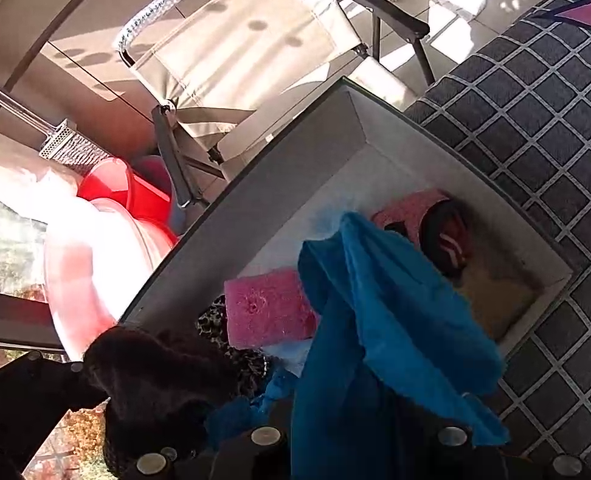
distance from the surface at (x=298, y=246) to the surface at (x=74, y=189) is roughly 94.0 centimeters
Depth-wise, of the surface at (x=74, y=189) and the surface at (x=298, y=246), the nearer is the surface at (x=298, y=246).
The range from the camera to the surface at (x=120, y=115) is 102.0 centimeters.
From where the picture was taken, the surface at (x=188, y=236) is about 26.5 centimeters away.
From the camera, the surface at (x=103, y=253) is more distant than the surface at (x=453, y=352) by 66.0 centimeters.
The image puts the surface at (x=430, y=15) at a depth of 104.5 centimeters.
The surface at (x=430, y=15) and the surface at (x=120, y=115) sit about 104.1 centimeters from each other.
